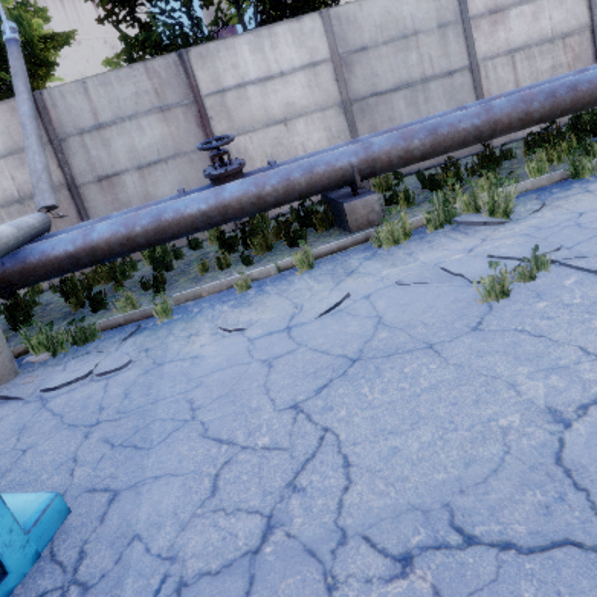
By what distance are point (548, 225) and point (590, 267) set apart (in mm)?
1455

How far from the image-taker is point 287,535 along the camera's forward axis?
8.89 ft

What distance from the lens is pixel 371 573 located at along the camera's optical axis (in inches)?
94.2

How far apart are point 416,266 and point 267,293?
1.83 metres

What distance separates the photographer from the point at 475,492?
2.64 m

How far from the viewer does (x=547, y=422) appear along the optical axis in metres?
2.94

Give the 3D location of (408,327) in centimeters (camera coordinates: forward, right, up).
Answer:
(439, 96, -23)

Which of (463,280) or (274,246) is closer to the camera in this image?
(463,280)

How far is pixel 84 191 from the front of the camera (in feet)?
31.0

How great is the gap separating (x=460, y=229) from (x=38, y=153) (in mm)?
7094

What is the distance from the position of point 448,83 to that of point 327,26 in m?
2.88

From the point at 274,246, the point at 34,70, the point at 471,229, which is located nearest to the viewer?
the point at 471,229

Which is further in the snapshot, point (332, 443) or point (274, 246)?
point (274, 246)

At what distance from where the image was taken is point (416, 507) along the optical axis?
2652 mm

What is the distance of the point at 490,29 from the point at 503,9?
47cm

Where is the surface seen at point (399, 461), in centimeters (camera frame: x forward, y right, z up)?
(297, 57, -92)

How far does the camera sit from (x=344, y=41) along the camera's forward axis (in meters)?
9.43

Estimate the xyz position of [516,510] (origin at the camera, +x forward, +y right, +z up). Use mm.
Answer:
(2483, 1024, -980)

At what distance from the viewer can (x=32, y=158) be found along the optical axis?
8.12 meters

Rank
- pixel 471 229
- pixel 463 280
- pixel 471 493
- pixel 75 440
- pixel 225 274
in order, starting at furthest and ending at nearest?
pixel 225 274
pixel 471 229
pixel 463 280
pixel 75 440
pixel 471 493

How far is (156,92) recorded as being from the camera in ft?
29.8

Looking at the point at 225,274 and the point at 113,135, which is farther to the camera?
the point at 113,135

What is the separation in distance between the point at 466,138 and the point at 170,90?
18.5 feet
